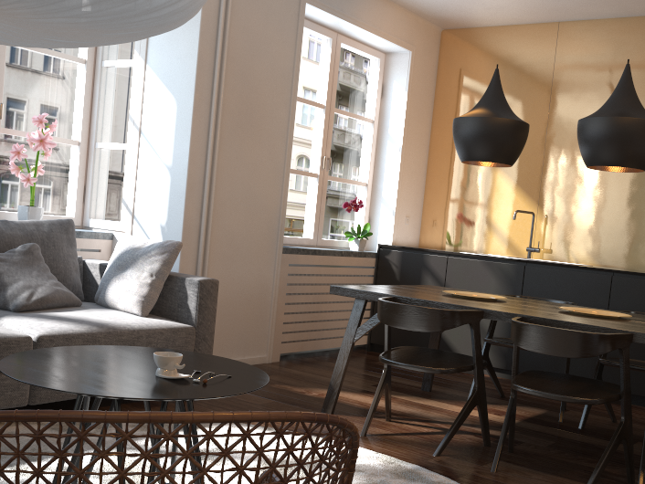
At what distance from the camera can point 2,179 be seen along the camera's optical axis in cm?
5030

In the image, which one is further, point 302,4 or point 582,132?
point 302,4

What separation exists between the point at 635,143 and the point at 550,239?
106 inches

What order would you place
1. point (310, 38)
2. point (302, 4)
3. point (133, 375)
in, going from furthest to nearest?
point (310, 38), point (302, 4), point (133, 375)

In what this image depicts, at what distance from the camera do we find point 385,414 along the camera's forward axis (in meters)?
4.19

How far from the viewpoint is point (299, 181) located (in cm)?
5143

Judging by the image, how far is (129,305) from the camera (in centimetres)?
419

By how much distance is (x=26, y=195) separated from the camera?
167ft

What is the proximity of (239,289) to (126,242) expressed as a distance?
104 centimetres

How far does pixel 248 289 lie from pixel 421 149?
7.89ft

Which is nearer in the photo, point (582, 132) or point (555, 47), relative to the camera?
point (582, 132)

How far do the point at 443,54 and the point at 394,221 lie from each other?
1565mm

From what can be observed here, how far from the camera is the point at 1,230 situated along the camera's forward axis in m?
4.27

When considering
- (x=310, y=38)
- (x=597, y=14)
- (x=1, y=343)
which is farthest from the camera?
(x=310, y=38)

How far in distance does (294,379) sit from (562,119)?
3.08 meters

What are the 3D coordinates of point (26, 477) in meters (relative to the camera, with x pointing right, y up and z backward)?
(-1.04, -0.83, -2.82)

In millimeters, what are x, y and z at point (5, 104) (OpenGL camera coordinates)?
(-19473, 8407, -50372)

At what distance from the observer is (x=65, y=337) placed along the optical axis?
358cm

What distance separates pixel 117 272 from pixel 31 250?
0.45 metres

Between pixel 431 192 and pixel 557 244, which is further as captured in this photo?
pixel 431 192

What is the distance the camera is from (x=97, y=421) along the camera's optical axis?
1066mm

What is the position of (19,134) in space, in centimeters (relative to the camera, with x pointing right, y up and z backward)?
(-186, 66, -503)

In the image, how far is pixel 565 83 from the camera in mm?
6431
